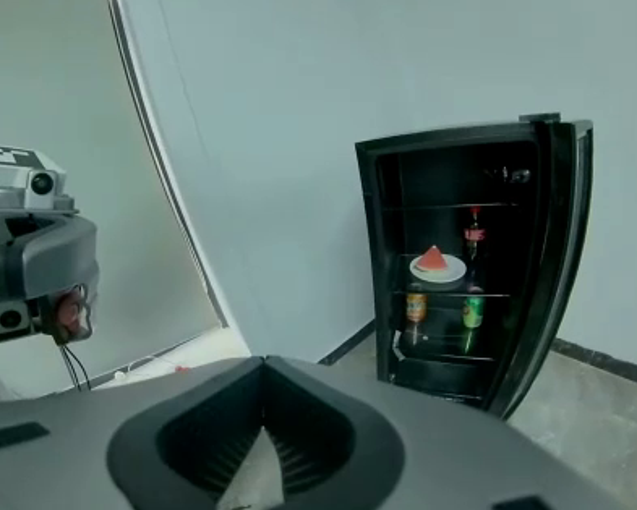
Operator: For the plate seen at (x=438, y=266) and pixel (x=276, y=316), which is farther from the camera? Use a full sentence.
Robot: When the plate seen at (x=438, y=266) and pixel (x=276, y=316) are compared by camera distance, the farther is pixel (x=276, y=316).
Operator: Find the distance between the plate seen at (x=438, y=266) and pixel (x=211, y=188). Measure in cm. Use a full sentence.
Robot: The Euclidean distance from the plate seen at (x=438, y=266) to pixel (x=211, y=188) measures 69 centimeters.
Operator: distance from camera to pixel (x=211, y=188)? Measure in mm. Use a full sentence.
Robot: Measured from the camera, pixel (x=211, y=188) is 682 millimeters away.
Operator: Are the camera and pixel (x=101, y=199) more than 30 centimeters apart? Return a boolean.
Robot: True
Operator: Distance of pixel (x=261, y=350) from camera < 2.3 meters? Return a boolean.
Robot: True
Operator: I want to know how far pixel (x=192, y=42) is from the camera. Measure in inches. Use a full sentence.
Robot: The distance from the camera to pixel (x=192, y=42) is 21 inches.
